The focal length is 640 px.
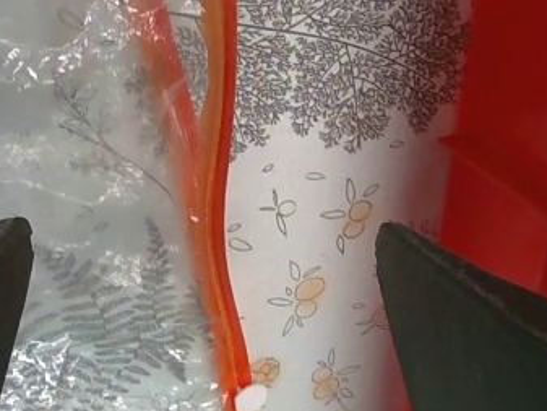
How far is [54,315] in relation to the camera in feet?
0.68

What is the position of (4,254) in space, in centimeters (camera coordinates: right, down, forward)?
(-5.5, 1.0, 12.7)

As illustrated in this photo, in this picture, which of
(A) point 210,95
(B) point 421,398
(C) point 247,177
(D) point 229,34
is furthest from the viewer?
(C) point 247,177

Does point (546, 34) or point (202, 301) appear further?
point (202, 301)

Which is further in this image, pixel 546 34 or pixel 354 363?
pixel 354 363

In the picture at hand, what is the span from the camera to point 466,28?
219 mm

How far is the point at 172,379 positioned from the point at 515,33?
16.9cm

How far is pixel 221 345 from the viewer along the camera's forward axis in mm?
243

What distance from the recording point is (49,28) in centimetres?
16.0

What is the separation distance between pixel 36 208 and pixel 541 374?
14.7 centimetres

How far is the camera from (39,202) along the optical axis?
18.4cm

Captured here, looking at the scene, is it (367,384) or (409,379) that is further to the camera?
(367,384)

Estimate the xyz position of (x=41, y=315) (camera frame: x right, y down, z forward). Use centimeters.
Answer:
(-7.6, 3.6, 20.6)

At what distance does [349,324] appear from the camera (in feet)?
0.90

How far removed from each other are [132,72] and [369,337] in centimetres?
16.4

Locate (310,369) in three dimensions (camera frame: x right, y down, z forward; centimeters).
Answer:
(1.5, 6.9, 27.7)

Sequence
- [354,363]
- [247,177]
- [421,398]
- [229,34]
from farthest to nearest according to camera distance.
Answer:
[354,363] → [247,177] → [229,34] → [421,398]

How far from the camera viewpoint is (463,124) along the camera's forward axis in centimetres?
23.1

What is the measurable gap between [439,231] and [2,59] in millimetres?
181

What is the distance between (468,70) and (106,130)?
12.6cm

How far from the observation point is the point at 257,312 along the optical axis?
0.25m

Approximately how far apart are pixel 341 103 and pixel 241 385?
0.385 feet

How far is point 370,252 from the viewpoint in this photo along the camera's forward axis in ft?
0.84
